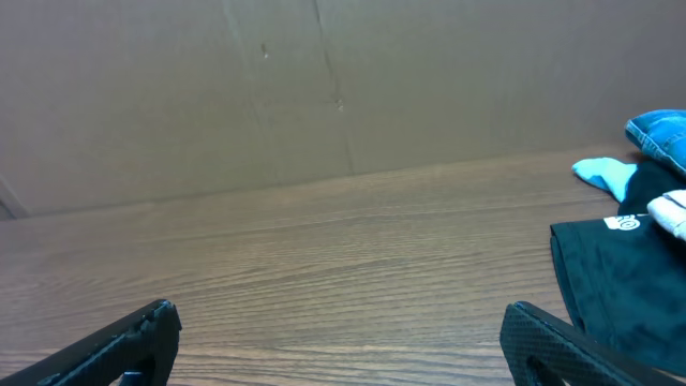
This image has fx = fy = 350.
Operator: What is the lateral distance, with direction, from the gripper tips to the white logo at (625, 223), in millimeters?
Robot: right 282
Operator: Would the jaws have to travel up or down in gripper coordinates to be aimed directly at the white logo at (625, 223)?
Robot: down
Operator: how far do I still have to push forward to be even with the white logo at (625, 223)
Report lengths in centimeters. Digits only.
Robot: 22.8
